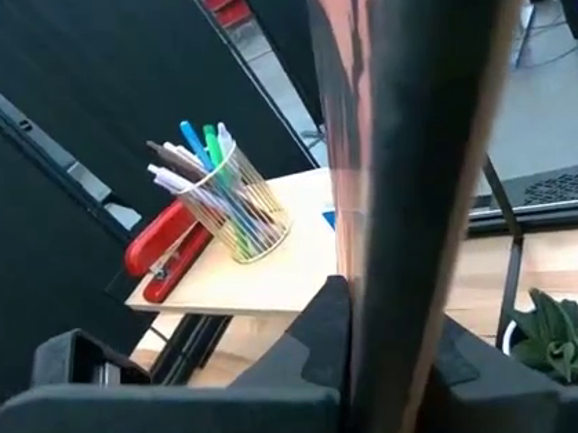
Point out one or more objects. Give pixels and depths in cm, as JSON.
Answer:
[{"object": "small green plant", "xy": [562, 330], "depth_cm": 28.8}]

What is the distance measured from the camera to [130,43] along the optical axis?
1.536 meters

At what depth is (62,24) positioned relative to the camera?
4.605 ft

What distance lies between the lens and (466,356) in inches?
2.52

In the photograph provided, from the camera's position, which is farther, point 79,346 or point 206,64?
point 206,64

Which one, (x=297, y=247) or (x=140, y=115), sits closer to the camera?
(x=297, y=247)

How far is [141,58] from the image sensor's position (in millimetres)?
1563

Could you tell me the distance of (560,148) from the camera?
171.4 cm

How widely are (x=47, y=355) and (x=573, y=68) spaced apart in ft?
8.148

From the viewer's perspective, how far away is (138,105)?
1.555 metres

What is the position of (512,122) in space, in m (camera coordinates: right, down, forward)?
(1.042, -0.440, 2.013)

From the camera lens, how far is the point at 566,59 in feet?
6.929

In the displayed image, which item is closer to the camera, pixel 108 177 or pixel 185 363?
pixel 185 363

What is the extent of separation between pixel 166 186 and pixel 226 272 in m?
0.112

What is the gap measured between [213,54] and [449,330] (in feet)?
5.958

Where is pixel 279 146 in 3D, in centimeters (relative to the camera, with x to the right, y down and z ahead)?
(-3.9, -30.4, 195.7)

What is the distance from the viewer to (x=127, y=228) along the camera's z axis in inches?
60.25

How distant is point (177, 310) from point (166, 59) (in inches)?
52.60
